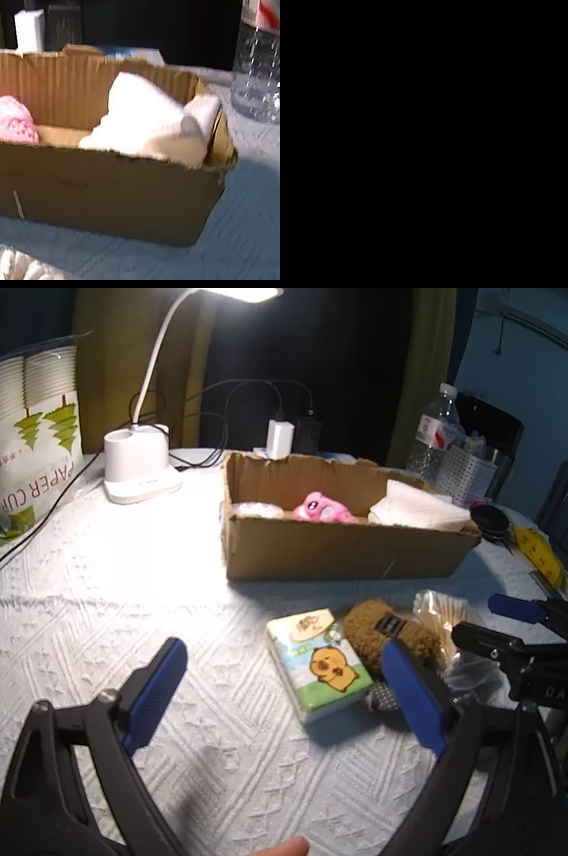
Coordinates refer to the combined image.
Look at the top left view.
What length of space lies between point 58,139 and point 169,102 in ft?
0.396

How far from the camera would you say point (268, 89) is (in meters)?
0.345

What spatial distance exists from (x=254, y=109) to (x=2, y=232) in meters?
0.296

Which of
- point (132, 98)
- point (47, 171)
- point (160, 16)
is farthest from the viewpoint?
point (160, 16)

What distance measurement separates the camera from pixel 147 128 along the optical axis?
0.182m

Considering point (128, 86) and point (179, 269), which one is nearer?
point (179, 269)

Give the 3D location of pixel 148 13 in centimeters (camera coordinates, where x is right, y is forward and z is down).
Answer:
(3.6, 70.2, -28.6)

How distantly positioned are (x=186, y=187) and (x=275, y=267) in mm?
95

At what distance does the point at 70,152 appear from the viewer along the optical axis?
0.483 feet

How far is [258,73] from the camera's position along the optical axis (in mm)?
339

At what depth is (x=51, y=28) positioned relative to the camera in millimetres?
358

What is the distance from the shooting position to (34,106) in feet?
0.898

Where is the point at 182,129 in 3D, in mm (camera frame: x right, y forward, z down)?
(22, 164, -6)

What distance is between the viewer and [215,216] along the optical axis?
0.728 feet

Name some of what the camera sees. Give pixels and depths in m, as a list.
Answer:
- cardboard box [26, 186]: 0.168 m
- pink plush toy [3, 121]: 0.227 m

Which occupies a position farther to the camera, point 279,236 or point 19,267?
point 279,236

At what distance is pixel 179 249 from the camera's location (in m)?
0.193

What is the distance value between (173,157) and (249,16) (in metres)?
0.232
